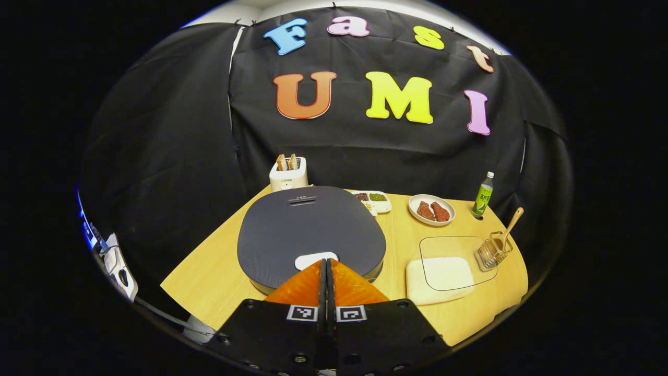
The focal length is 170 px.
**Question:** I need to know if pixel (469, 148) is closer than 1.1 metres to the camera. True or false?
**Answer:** true

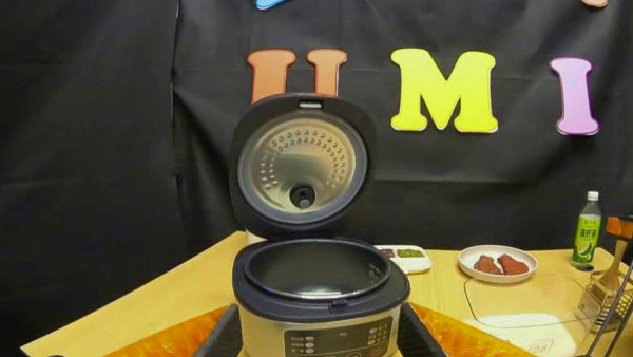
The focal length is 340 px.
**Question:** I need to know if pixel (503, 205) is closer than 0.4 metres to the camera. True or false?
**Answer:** false

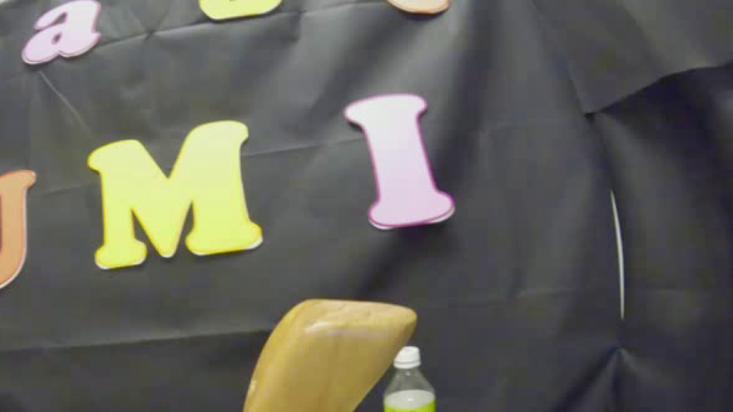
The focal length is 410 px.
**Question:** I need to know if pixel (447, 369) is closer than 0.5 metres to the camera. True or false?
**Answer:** false

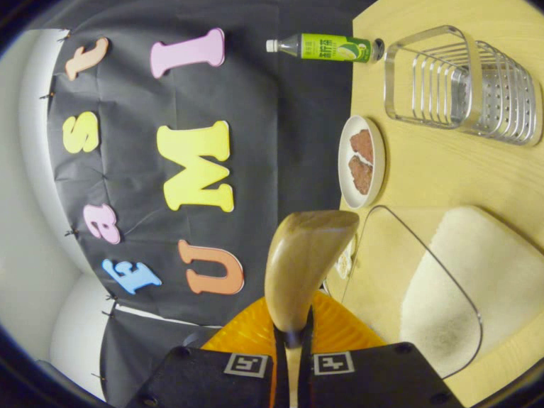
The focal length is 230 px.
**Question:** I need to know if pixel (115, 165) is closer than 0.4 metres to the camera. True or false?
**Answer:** false

